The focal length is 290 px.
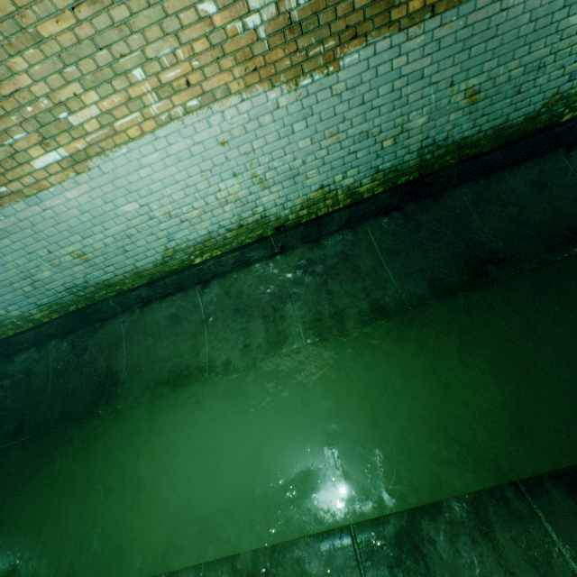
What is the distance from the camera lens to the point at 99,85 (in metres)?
2.51

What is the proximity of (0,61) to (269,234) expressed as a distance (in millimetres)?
2823

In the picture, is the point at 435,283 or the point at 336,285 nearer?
the point at 435,283

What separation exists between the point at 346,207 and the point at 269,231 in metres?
1.08

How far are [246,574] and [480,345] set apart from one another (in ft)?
9.31

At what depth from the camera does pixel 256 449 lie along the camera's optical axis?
2.91 metres

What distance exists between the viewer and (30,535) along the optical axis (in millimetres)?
3074

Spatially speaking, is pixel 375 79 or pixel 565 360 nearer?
pixel 565 360

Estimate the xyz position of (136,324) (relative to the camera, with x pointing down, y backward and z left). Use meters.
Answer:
(0.52, -4.19, 2.21)

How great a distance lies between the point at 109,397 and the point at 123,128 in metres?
3.22

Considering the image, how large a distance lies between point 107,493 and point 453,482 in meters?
3.41

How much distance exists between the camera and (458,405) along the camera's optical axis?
2600mm

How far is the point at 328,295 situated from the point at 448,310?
1360 mm

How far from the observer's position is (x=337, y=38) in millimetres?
2594

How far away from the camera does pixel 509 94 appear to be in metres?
3.22

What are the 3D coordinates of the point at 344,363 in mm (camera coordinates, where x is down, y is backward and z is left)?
(834, -3195, -624)

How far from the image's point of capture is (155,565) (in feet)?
8.35

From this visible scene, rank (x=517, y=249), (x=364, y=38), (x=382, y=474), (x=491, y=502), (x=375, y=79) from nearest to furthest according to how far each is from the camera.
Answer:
(x=491, y=502), (x=382, y=474), (x=364, y=38), (x=375, y=79), (x=517, y=249)

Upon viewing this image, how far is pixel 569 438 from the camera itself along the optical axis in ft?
7.30

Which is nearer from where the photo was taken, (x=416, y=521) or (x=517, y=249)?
(x=416, y=521)

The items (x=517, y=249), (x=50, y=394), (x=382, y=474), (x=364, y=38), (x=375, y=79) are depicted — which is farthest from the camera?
(x=50, y=394)

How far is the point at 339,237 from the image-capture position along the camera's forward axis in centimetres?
389

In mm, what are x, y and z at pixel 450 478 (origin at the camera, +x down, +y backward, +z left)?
(1511, -2297, -1288)
